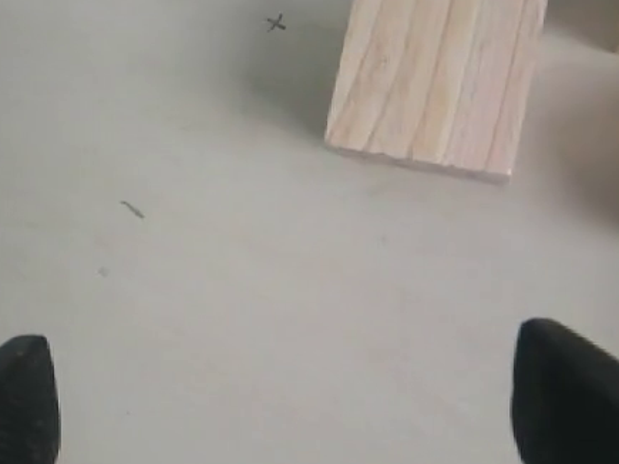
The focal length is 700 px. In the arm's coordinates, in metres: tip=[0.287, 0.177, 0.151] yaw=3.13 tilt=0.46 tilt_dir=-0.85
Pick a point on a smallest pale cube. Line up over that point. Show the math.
Smallest pale cube: pixel (440, 47)
Spot straight below the gripper: (403, 262)
Gap right in the image ≈ 0.016 m
Gap up in the image ≈ 0.076 m
Image right, in the arm's axes = (cos(yaw), sin(yaw)) = (cos(3.13), sin(3.13)) = (-1.000, 0.012)
Image up, in the arm's axes = (-sin(yaw), cos(yaw)) = (-0.012, -1.000)
Move = gap right * image right + gap up * image up = 0.016 * (-1.000, 0.012) + 0.076 * (-0.012, -1.000) = (-0.017, -0.076) m
Target = tip + move = (0.287, 0.177) + (-0.017, -0.076) = (0.270, 0.101) m
Length of the move = sqrt((-0.017)^2 + (-0.076)^2) = 0.078 m
Lined up already (within 0.02 m)? 0.078 >= 0.02, so no
